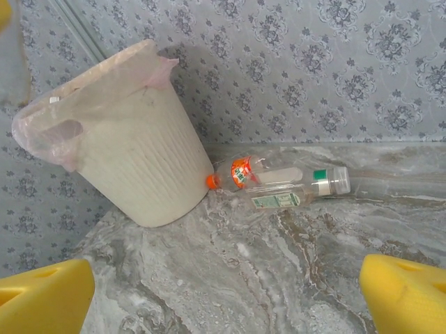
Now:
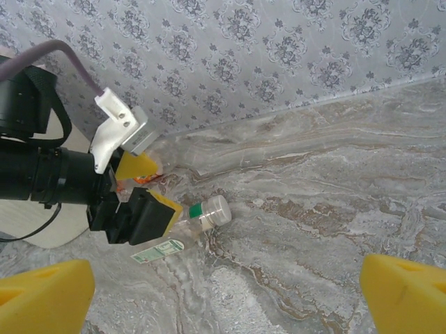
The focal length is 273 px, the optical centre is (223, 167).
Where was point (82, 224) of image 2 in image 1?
[177, 213]
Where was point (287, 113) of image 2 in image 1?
[421, 146]
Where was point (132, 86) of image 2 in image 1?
[249, 89]
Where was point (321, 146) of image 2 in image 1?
out of view
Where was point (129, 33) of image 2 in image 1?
[264, 37]
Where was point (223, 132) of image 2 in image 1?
[336, 153]
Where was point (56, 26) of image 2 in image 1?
[195, 24]
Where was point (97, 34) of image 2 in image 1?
[231, 35]
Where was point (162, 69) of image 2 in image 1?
[285, 77]
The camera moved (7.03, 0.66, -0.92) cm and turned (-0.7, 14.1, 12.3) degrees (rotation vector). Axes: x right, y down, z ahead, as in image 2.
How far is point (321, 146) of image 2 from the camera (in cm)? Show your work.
Same point in image 1: out of view, so can't triangulate
Depth ≈ 41.0 cm
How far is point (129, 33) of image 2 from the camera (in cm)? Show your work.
Same point in image 1: (264, 37)
Lens distortion: small
With the camera's turn undone = (264, 37) rotated by (0.7, -14.1, -12.3) degrees = (168, 34)
Parallax in x = 168 - 129 = 39 px
Pixels from centre = 168 - 223 = -55 px
Depth = (focal length * move right - pixels from centre * move ahead) / parallax = (273 * 7.03 - (-55) * (-0.92)) / 39 = (1919.19 - 50.6) / 39 = 1868.59 / 39 = 47.9 cm
